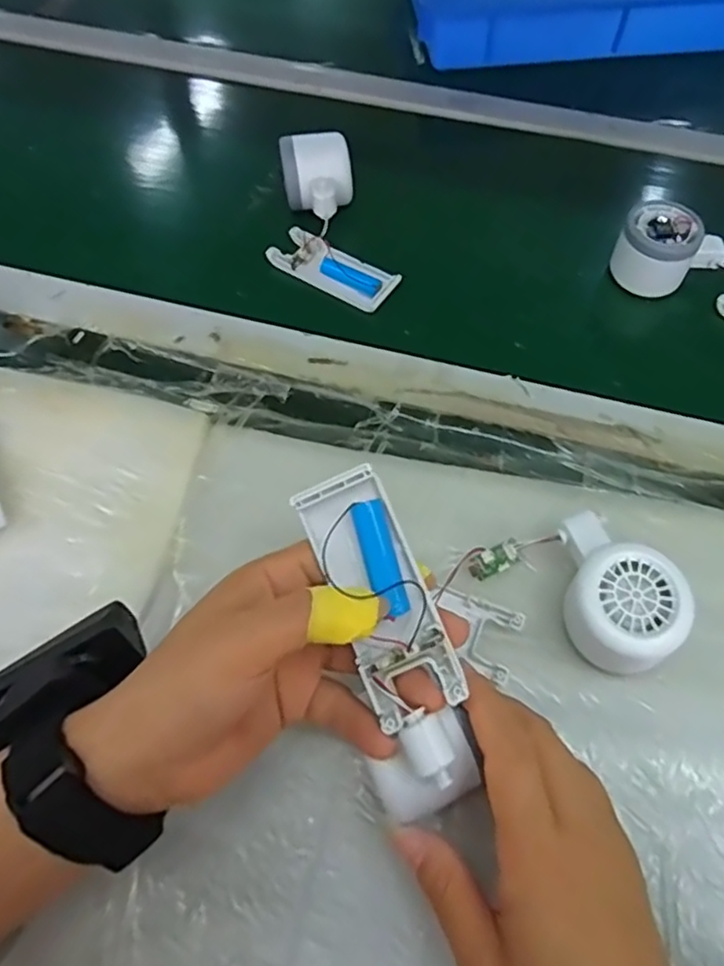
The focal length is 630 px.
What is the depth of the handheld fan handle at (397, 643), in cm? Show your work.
Edge pixels: (344, 473), (441, 811)
True size: about 14.8 cm
Apparent size = sqrt((441 - 344)^2 + (811 - 473)^2) = 352 px
Depth = focal length * true size / apparent size = 630 * 14.8 / 352 = 26.5 cm
